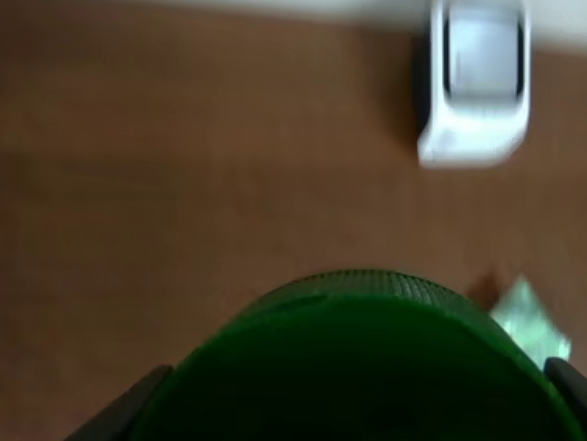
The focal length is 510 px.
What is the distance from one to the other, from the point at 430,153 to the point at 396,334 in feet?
1.31

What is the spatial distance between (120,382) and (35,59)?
27.1 centimetres

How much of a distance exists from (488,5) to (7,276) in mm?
434

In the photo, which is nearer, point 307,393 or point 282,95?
point 307,393

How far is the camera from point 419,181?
45.8 centimetres

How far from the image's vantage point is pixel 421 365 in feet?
0.23

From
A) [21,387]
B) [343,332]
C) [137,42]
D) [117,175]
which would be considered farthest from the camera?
[137,42]

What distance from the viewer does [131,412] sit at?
0.08 metres

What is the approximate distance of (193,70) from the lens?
1.505 feet

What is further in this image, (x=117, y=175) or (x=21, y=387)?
(x=117, y=175)

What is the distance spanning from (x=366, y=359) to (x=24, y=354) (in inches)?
15.16

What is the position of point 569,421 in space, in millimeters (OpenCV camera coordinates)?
(38, 28, 66)

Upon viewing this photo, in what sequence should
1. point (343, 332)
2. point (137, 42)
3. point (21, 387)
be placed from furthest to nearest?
point (137, 42) → point (21, 387) → point (343, 332)

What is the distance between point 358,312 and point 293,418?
1.7 cm

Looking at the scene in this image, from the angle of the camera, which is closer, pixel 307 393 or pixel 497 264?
pixel 307 393

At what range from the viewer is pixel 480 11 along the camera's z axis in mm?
404

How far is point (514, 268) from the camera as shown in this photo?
17.61 inches

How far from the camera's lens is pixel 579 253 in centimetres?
45.9

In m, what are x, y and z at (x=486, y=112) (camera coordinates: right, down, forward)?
(0.164, -0.091, 0.410)

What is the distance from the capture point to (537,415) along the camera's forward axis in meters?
0.07

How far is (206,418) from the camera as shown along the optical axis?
0.07m

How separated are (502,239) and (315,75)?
0.763ft

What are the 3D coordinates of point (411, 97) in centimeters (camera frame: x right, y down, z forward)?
(11.5, -11.9, 47.7)
